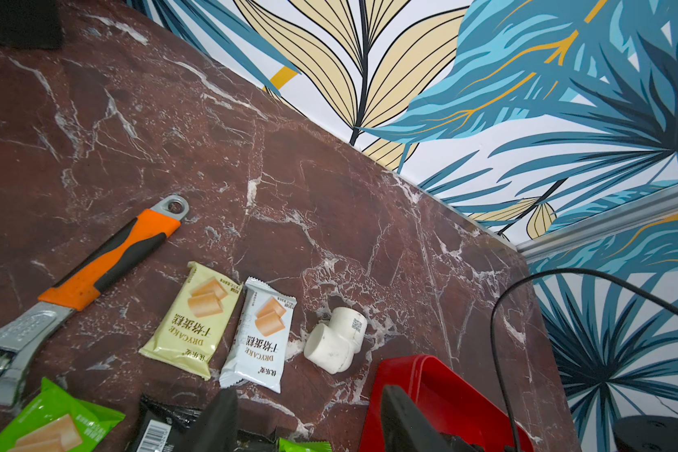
If the hand sits mid-frame, which side of it, left or right, has less room to spare because of the red storage box at (460, 412)?
A: left
B: right
B: right
In the camera view, which side of the black cookie packet at (164, 421), right or left, faces away from the gripper?
A: left
B: right
A: left
